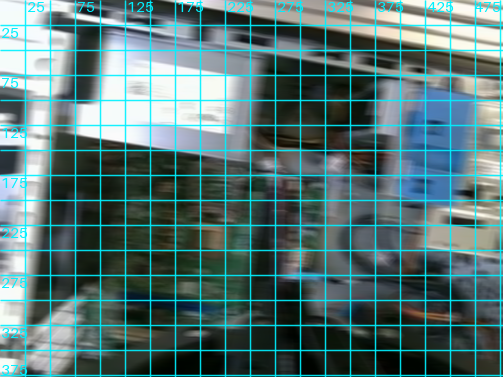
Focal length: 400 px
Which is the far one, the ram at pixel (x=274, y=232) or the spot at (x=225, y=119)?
The ram at pixel (x=274, y=232)
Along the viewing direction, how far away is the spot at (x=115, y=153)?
40.0 cm
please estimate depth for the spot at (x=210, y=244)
44.4 cm
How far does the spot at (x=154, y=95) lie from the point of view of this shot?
29.1 cm
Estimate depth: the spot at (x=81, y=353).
45.5 cm
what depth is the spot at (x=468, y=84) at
28.7 cm
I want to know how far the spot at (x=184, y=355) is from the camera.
10.1 cm
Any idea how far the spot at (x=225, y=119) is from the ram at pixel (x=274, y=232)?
18.4 cm
